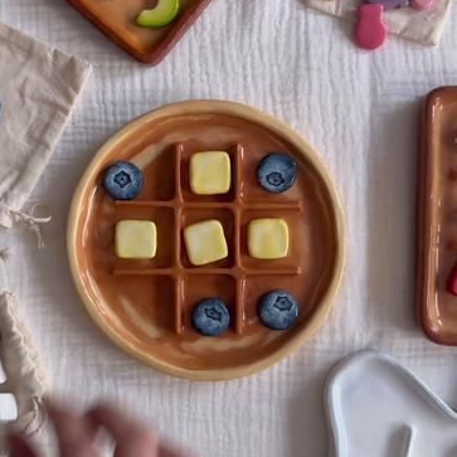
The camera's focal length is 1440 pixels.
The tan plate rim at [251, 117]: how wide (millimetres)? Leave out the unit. 150
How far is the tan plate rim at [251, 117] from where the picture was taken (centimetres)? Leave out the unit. 77.2
